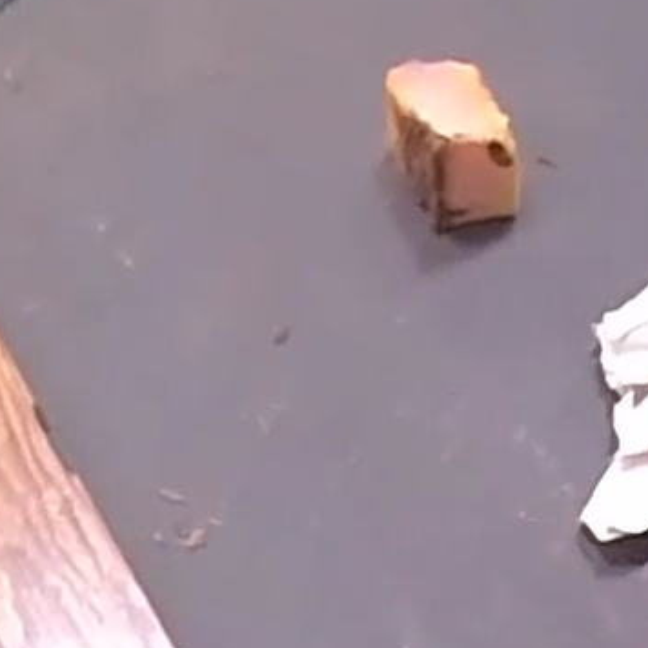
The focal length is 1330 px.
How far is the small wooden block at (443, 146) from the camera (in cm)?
66.1
